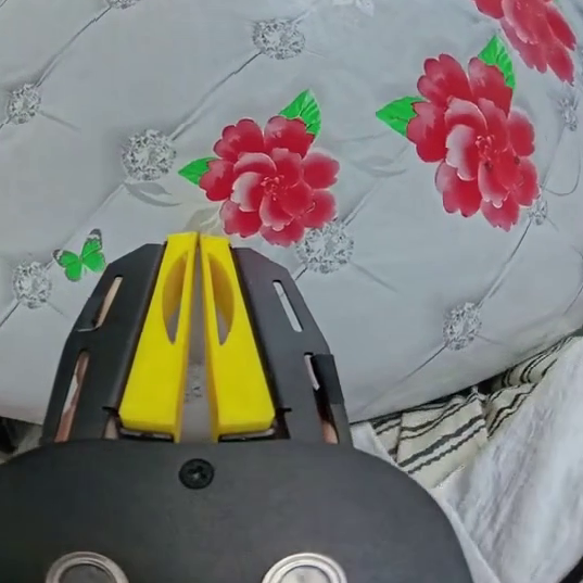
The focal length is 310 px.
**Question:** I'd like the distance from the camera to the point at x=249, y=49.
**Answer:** ~169 mm

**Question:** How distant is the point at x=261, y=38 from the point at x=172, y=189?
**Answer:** ~129 mm

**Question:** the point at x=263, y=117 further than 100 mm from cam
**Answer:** yes

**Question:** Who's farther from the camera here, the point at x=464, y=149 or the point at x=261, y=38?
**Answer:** the point at x=464, y=149

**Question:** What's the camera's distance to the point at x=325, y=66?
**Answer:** ~181 mm

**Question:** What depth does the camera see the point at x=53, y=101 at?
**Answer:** ~147 mm

